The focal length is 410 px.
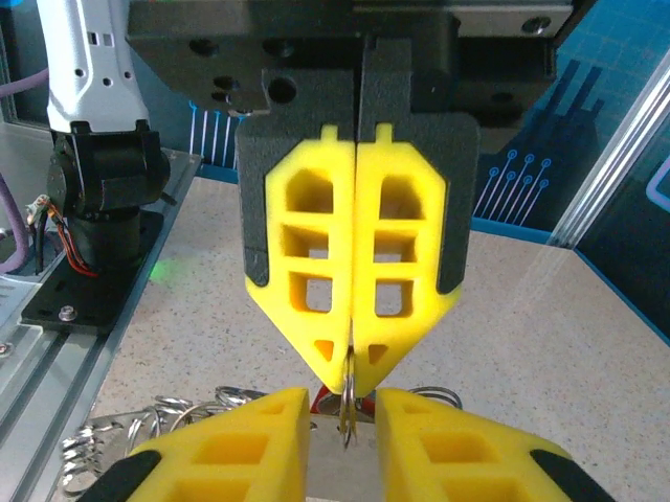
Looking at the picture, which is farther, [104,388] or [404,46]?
[104,388]

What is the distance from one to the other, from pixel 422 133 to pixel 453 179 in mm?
12

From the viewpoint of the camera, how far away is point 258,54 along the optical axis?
0.089 meters

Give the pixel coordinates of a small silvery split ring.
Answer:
(347, 410)

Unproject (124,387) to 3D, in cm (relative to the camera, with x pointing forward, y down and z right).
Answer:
(31.7, 10.3, -16.6)

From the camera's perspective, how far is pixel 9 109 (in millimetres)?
608

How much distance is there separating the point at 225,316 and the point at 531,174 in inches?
25.13

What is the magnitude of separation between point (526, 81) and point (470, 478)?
0.091m

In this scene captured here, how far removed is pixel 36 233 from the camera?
0.397 m

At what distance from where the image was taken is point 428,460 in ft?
0.198

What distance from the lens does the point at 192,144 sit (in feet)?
2.232

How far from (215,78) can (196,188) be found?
20.92 inches

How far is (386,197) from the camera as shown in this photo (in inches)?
3.78

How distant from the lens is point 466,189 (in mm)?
88

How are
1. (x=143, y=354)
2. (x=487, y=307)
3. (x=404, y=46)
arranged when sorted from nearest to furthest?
(x=404, y=46) → (x=143, y=354) → (x=487, y=307)

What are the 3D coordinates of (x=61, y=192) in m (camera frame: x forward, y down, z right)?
(0.333, -0.051, -0.226)

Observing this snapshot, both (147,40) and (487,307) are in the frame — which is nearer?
(147,40)

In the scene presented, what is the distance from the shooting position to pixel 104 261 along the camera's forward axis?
15.22 inches
